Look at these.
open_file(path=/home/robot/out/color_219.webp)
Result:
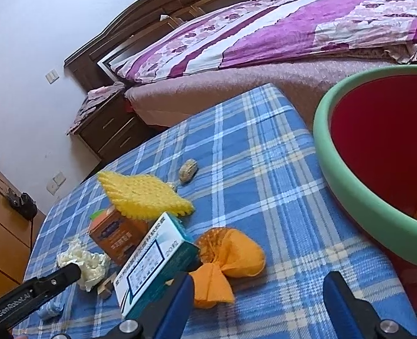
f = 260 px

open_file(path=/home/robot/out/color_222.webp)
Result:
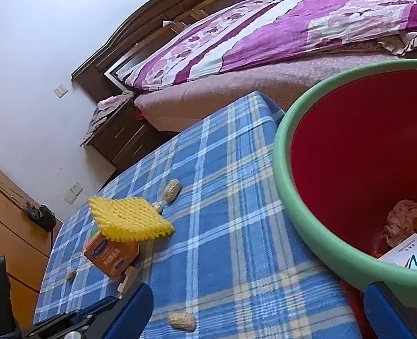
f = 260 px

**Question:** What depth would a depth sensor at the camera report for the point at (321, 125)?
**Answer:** 0.234m

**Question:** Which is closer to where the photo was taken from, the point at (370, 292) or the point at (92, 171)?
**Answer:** the point at (370, 292)

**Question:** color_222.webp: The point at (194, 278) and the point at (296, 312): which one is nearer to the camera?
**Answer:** the point at (296, 312)

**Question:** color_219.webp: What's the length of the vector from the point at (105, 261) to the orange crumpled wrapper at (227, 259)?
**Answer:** 0.163m

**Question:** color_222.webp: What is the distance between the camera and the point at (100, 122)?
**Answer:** 1.739m

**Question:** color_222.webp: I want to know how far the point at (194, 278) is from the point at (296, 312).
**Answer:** 0.101m

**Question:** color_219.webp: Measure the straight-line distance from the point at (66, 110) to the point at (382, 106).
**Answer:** 2.095m

